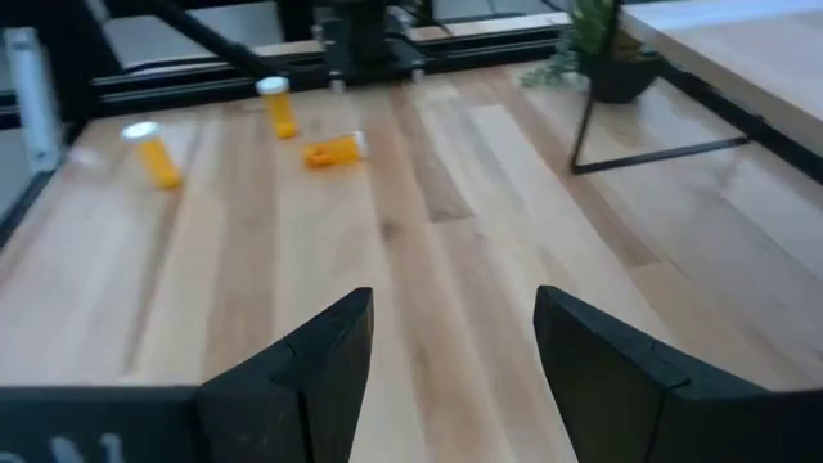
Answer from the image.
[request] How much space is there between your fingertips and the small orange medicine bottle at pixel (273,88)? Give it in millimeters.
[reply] 396 mm
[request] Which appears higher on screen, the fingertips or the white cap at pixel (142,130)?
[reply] the white cap at pixel (142,130)
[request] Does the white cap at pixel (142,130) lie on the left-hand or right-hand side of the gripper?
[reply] left
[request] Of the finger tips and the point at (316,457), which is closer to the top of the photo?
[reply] the finger tips
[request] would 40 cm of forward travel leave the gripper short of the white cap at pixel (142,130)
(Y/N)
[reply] N
